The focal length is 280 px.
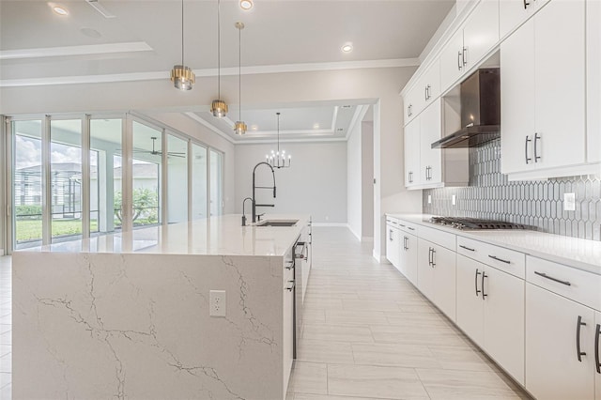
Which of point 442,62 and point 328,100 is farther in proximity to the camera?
point 328,100

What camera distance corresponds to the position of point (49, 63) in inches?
173

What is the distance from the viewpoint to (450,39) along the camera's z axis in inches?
112

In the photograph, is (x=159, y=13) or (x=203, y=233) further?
(x=159, y=13)

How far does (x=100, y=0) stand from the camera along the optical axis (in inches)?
119

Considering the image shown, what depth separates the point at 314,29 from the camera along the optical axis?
359 cm

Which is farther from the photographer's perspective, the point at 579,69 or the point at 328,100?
the point at 328,100

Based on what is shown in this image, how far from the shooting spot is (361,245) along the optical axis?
628 centimetres

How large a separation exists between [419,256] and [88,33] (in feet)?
17.0

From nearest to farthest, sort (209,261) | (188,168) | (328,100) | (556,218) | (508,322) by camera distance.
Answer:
(209,261) → (508,322) → (556,218) → (328,100) → (188,168)

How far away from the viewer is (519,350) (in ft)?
4.90

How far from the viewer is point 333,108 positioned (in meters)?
6.73

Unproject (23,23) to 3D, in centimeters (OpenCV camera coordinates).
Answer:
(-354, -226, 353)

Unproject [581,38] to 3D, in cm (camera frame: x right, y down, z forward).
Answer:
(144, -83, 141)

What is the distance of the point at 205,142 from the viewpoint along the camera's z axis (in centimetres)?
784

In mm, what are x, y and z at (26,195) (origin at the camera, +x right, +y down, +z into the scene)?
(-5351, -83, 5379)

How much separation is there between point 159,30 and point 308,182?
7007 millimetres

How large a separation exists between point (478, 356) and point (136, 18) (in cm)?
491

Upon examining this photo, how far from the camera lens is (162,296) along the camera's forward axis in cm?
135

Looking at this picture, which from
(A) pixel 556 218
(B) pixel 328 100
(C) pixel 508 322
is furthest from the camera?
(B) pixel 328 100

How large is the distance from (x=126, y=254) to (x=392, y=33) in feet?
13.1

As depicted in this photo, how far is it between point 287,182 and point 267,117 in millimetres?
3085

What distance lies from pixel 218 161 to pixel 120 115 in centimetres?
401
